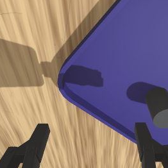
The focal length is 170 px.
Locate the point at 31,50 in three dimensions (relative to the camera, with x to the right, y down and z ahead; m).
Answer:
(-0.051, -0.033, 0.175)

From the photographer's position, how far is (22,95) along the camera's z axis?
207 millimetres

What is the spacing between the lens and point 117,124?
214 mm

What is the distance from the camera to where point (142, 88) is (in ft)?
0.610

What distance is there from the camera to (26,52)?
17.6 cm

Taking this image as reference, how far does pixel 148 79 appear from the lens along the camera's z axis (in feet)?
0.586

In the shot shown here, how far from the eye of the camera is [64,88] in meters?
0.181

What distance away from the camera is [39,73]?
189 millimetres

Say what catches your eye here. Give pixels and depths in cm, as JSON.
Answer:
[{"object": "tray", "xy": [152, 59], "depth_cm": 16.6}, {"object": "cylinder", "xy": [162, 108], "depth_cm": 15.6}]

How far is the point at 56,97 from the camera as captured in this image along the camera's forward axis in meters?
0.206
